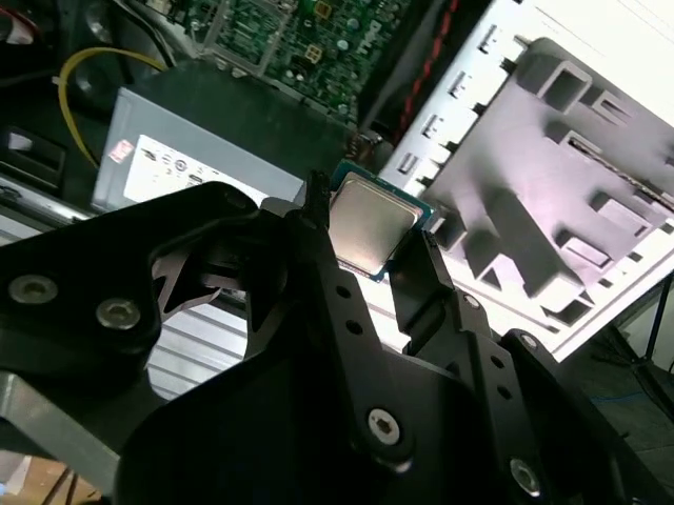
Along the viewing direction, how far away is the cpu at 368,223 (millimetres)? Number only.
148

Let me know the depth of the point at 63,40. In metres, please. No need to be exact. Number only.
0.34

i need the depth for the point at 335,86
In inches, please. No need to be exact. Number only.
14

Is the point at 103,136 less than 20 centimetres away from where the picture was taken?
No

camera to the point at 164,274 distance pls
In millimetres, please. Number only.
87

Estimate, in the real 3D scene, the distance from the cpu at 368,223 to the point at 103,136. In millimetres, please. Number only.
308

